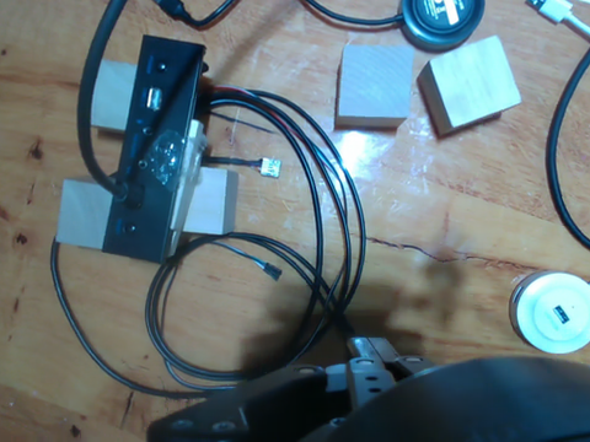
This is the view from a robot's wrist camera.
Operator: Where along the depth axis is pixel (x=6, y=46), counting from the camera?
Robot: About 0.452 meters
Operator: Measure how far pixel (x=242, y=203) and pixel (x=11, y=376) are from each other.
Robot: About 0.245 meters
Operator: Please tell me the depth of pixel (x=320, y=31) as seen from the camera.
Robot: About 0.438 meters
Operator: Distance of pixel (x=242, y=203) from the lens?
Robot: About 0.444 meters
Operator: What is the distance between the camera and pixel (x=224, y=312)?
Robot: About 0.449 meters
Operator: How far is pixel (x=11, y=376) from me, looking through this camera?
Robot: About 0.461 meters
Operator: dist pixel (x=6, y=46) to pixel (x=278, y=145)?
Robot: About 0.240 meters
